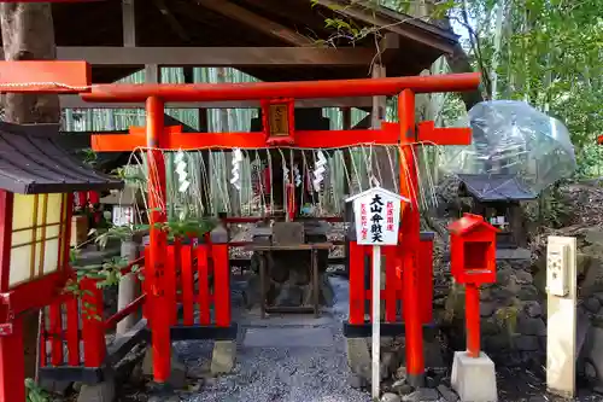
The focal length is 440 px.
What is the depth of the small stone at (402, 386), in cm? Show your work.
Edges: (396, 380), (408, 394)
Real size: about 16.5 cm
Size in pixels = sqrt((408 - 396)^2 + (394 - 380)^2) = 18 px
Distance from the camera = focal length * real size / size in pixels = 440 * 16.5 / 18 = 403.3 cm
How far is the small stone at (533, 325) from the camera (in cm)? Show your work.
Edges: (517, 325), (545, 325)
Real size: about 34.1 cm
Size in pixels = 545 - 517 = 28 px
Distance from the camera = focal length * real size / size in pixels = 440 * 34.1 / 28 = 535.9 cm
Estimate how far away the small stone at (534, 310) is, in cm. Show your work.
Edges: (525, 309), (542, 309)
Real size: about 21.5 cm
Size in pixels = 542 - 525 = 17 px
Distance from the camera = focal length * real size / size in pixels = 440 * 21.5 / 17 = 556.5 cm
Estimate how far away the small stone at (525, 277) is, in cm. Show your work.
Edges: (515, 277), (532, 277)
Real size: about 23.8 cm
Size in pixels = 532 - 515 = 17 px
Distance from the camera = focal length * real size / size in pixels = 440 * 23.8 / 17 = 616.0 cm
